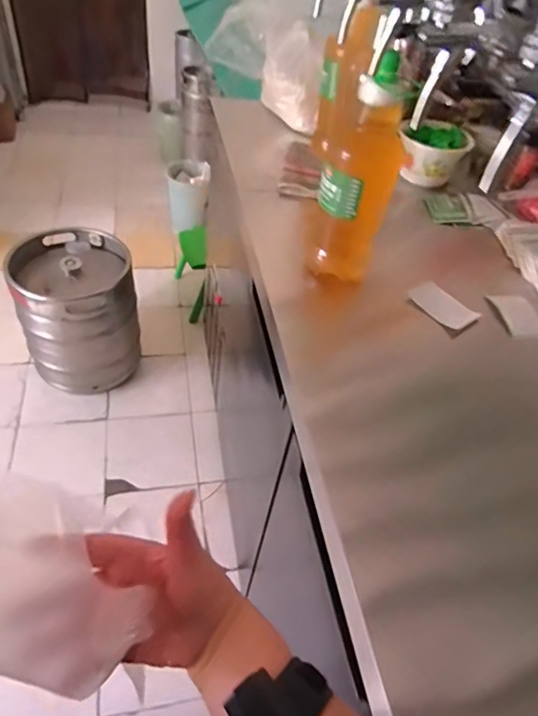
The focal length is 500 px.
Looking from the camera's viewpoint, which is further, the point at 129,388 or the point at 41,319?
the point at 129,388

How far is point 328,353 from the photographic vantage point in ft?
4.476

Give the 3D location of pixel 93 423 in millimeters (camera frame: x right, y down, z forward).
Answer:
(-675, 251, 1908)

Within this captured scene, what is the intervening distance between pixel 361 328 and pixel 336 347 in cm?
9.5

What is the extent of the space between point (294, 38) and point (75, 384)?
136.1 cm

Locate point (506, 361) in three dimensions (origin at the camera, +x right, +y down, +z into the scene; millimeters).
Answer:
(579, 9, 1208)

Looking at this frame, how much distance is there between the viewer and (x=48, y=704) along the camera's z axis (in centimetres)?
129.9

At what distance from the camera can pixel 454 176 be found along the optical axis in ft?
4.463

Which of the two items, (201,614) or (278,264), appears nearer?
(201,614)

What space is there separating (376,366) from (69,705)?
121.0 centimetres

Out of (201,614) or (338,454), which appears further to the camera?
(338,454)

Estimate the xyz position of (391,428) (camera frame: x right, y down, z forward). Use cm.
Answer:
(32.1, 18.6, 130.2)

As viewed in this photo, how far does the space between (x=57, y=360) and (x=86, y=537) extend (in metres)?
1.606

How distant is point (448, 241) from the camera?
4.924 ft

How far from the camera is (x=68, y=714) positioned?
128.2 cm

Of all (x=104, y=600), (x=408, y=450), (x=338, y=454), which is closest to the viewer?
(x=104, y=600)

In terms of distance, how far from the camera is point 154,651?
366mm

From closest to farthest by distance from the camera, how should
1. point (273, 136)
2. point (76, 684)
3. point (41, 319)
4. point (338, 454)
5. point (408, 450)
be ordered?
point (76, 684)
point (338, 454)
point (408, 450)
point (273, 136)
point (41, 319)

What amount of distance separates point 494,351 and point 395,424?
307mm

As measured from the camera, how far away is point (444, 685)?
2.912ft

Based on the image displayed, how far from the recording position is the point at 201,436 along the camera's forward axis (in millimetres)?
1904

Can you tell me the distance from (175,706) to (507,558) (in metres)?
0.947

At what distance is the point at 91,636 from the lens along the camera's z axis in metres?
0.329
